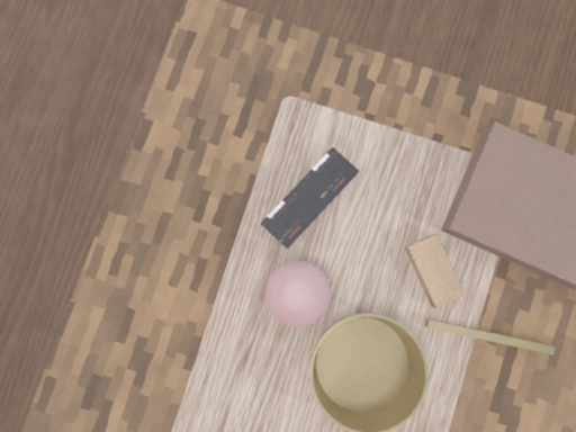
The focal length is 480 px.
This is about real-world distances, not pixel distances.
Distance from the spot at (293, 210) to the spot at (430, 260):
160 mm
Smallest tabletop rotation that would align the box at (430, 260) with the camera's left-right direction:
66°
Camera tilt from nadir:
5°
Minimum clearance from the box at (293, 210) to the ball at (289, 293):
16 mm
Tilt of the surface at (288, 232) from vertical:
90°
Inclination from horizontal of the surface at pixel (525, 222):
0°
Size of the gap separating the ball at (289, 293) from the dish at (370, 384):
13 mm
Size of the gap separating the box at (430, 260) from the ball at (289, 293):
98 mm
